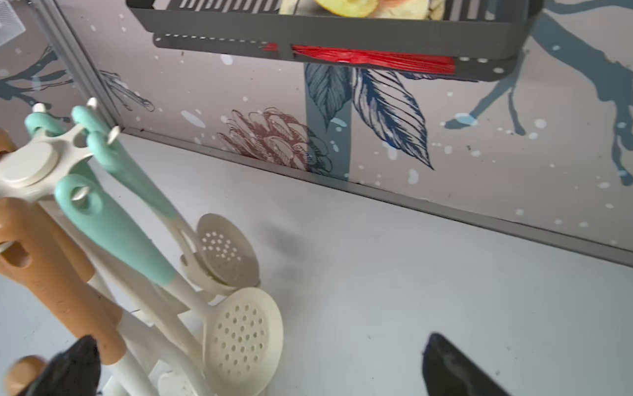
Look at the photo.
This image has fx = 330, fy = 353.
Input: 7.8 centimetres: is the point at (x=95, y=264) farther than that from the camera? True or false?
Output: True.
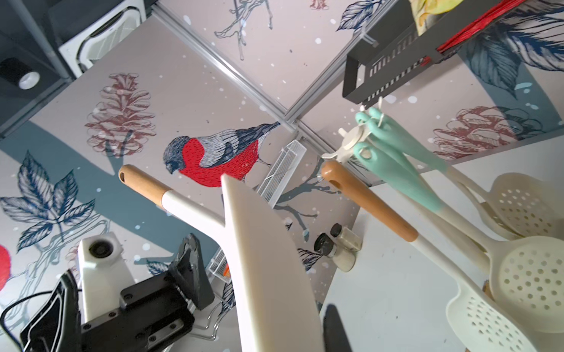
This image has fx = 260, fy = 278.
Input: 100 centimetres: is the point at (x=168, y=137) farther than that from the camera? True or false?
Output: False.
